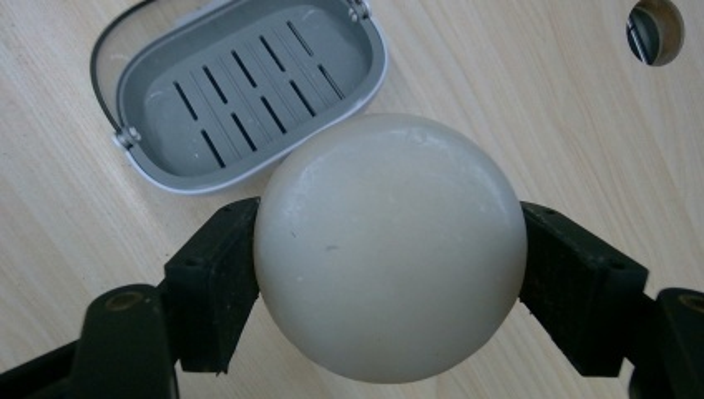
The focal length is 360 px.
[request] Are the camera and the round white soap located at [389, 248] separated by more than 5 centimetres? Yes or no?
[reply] yes
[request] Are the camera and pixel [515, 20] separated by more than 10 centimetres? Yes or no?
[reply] yes
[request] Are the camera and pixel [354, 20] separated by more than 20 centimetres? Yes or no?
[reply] no
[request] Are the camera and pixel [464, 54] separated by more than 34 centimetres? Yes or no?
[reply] no
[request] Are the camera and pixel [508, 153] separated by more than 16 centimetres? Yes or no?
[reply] yes
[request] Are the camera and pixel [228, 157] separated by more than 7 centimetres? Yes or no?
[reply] yes
